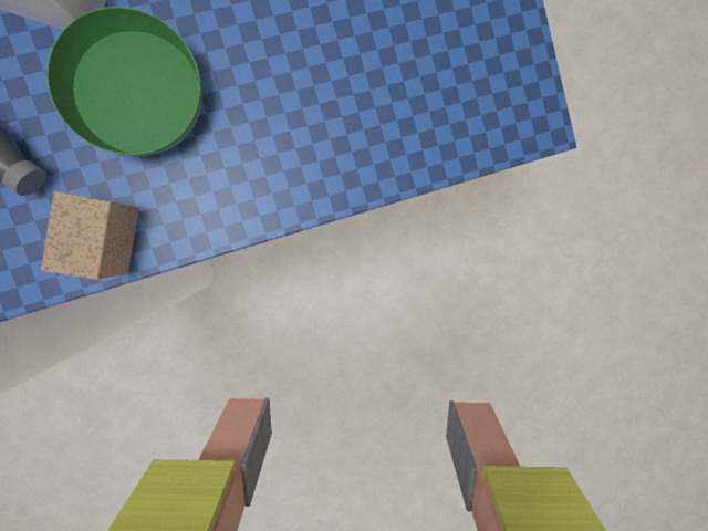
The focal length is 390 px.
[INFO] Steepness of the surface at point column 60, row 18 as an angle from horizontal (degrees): 90 degrees
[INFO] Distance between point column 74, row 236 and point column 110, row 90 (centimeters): 15.0 centimetres
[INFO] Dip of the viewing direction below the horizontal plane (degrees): 81 degrees
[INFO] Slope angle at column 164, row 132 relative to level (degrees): 0 degrees
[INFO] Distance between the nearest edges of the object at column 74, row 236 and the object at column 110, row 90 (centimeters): 4.4 centimetres
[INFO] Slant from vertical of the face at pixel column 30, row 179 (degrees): 1 degree
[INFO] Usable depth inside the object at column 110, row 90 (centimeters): 2.8 centimetres
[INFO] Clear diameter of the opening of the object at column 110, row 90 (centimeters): 12.7 centimetres
